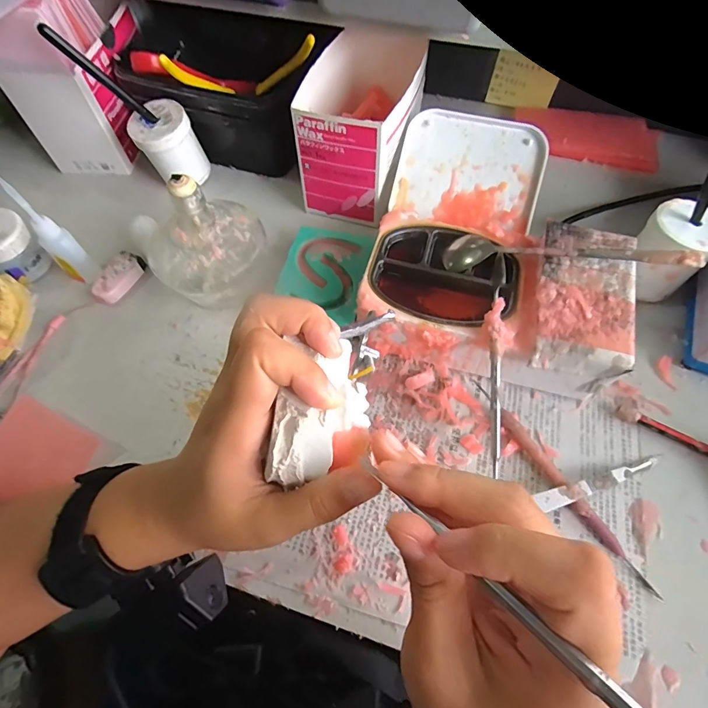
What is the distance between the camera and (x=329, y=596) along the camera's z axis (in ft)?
0.821

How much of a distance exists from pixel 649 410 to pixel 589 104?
41.4 cm

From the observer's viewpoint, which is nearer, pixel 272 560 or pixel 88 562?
pixel 88 562

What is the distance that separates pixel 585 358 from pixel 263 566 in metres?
0.251

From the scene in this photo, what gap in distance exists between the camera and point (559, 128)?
49.6cm

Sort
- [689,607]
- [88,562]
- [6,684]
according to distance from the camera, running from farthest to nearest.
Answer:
[6,684] > [689,607] > [88,562]

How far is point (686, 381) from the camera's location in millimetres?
326

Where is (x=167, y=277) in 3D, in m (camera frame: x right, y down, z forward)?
(-0.144, -0.059, 0.313)

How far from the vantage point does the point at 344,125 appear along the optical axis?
1.095ft

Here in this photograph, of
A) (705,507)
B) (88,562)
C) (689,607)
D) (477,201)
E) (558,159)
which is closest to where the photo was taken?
(88,562)

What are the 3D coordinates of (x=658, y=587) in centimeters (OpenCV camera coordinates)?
(19.1, 14.6, 25.3)

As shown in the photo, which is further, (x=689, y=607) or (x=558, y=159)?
(x=558, y=159)

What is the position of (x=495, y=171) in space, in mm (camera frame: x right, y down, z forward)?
(130, -167, 370)

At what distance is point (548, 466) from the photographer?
0.282 metres

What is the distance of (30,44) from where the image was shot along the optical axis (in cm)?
34.3

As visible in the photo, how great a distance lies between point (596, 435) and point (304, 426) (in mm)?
249

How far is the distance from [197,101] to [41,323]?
257 millimetres

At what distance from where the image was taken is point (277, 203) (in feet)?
1.443

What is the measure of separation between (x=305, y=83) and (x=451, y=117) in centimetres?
13.8

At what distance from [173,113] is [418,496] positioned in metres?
0.423

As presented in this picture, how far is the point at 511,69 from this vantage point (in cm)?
49.6

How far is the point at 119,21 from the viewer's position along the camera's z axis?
44.2 centimetres

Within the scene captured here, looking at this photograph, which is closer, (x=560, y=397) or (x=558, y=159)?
(x=560, y=397)
